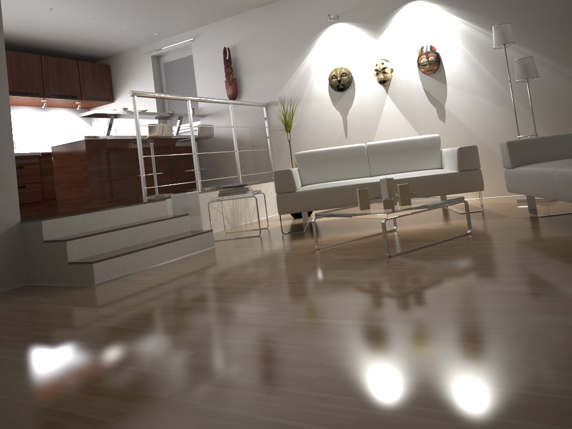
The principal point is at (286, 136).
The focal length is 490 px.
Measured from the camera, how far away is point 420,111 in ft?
18.2

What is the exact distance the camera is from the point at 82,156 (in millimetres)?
5595

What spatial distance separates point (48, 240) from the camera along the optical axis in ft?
11.0

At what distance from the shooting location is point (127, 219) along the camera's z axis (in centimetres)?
403

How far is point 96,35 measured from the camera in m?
6.95

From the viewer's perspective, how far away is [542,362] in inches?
49.7

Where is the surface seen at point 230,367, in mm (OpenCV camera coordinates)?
(-170, 707, 1498)

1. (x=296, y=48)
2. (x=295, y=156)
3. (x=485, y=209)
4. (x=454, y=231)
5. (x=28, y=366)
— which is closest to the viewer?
(x=28, y=366)

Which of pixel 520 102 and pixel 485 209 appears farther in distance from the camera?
pixel 520 102

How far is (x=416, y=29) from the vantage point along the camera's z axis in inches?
219

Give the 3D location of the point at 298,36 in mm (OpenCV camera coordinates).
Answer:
(163, -1293, 6345)

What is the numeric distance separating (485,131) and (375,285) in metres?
3.49

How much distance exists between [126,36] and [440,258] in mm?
5944

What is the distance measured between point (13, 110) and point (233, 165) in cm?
344

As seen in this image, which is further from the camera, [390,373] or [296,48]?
[296,48]

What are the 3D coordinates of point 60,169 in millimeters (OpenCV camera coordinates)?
(-2674, 395, 5803)

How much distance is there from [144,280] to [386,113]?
3.59 meters

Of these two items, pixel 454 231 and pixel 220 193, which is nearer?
pixel 454 231

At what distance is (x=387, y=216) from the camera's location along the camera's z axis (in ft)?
9.33

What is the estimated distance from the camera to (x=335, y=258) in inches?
118

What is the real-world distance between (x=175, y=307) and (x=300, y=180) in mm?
2642

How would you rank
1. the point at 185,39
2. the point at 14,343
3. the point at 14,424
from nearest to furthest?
the point at 14,424
the point at 14,343
the point at 185,39

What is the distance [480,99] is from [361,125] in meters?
1.38
